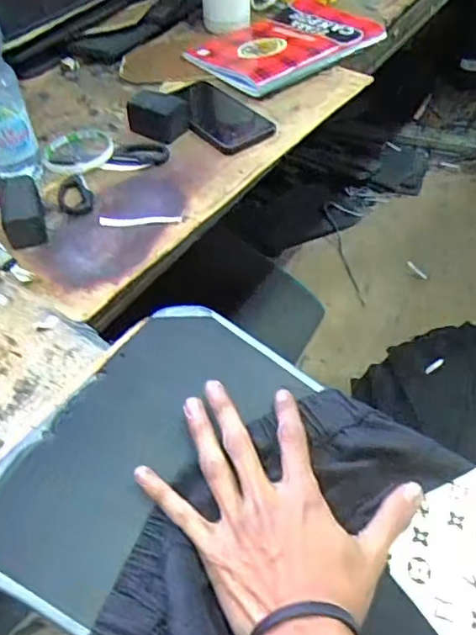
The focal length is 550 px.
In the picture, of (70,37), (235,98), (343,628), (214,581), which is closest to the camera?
(343,628)

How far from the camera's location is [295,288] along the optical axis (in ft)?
4.73

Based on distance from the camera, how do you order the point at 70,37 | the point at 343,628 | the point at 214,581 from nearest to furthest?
the point at 343,628
the point at 214,581
the point at 70,37

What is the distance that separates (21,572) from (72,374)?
0.15 metres

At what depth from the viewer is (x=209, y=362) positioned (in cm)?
45.8

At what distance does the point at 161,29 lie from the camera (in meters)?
0.86

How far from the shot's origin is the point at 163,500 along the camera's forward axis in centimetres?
37.1

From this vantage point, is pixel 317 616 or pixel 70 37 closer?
pixel 317 616

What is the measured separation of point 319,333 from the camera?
1.44 metres

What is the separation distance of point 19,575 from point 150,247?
31.5 centimetres

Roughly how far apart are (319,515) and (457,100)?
1.97 meters

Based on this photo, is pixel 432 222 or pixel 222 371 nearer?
pixel 222 371

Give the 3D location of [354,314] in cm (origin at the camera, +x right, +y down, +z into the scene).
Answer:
(30.7, -0.7, 146.4)

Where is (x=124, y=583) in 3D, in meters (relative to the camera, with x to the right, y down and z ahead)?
(-0.072, 0.169, 0.355)

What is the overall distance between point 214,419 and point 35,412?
0.492 feet

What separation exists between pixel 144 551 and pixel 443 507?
209 millimetres

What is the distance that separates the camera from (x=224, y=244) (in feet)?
4.50

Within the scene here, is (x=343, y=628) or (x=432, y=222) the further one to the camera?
(x=432, y=222)

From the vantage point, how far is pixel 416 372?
1.10m

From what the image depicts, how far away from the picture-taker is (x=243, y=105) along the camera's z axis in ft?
2.34

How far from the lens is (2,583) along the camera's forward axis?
360 millimetres

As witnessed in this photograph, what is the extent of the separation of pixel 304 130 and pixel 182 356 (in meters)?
0.36

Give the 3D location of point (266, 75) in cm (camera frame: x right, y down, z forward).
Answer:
(3.6, -31.4, 71.4)
